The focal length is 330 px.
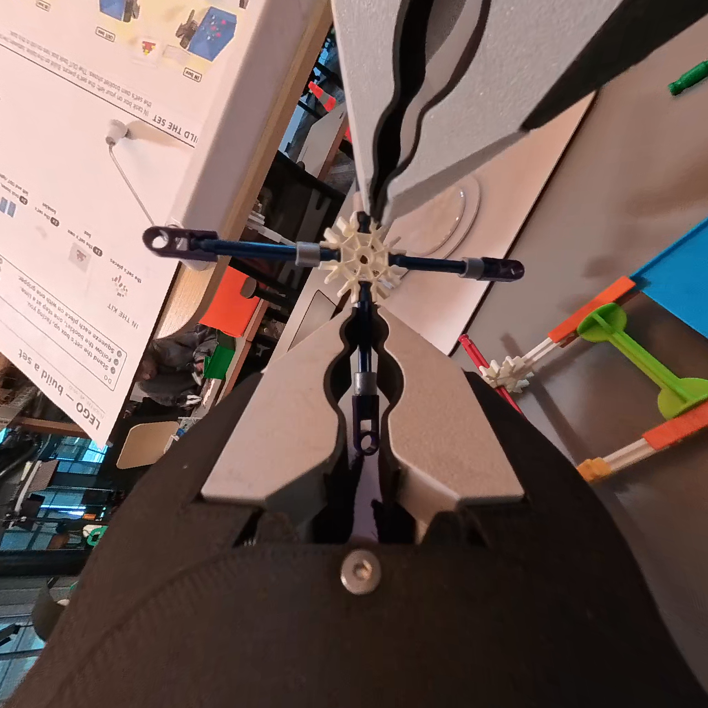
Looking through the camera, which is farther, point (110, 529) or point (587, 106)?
point (587, 106)

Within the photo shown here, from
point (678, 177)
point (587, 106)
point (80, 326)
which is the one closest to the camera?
point (678, 177)

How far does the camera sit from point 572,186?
0.185 meters

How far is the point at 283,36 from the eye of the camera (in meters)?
0.151

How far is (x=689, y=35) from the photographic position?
0.154 m

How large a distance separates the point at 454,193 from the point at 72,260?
28.1 cm

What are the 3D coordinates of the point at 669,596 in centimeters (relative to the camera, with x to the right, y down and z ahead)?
(10.7, 8.2, 11.0)

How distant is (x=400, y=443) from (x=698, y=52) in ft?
0.788

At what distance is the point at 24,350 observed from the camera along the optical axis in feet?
0.829

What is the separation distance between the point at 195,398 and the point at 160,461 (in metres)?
2.238

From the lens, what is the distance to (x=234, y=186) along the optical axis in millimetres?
175

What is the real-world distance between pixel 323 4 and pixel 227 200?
105mm

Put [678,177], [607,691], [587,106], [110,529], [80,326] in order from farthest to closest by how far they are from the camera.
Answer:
[80,326]
[587,106]
[678,177]
[110,529]
[607,691]

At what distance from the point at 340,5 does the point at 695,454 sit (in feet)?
0.584

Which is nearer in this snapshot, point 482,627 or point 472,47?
point 482,627

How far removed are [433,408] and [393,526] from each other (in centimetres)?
16.1

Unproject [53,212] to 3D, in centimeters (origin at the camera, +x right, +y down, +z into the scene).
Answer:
(-20.2, -9.6, 22.6)

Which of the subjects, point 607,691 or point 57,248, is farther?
point 57,248

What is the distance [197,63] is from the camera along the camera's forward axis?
0.179 m

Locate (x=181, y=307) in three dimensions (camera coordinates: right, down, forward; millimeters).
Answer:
(-103, -28, 201)

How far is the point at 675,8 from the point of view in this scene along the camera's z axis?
0.052 m

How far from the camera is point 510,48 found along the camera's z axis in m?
0.067

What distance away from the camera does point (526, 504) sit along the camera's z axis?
0.062 meters
